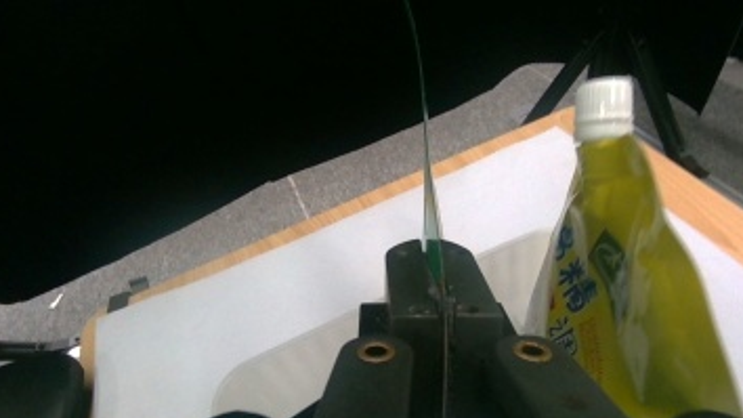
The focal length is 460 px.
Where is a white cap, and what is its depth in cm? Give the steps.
Location: (605, 108)
Edges: (604, 76), (604, 137)
Size in pixels = 137 - 76 = 61 px
Actual size ≈ 2.1 cm
Depth = focal length × actual size / size in pixels = 460 × 2.1 / 61 = 15.8 cm
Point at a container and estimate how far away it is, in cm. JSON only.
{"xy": [276, 383], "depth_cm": 27.6}
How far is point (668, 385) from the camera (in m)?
0.122
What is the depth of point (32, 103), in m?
0.942
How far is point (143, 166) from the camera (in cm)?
114.4
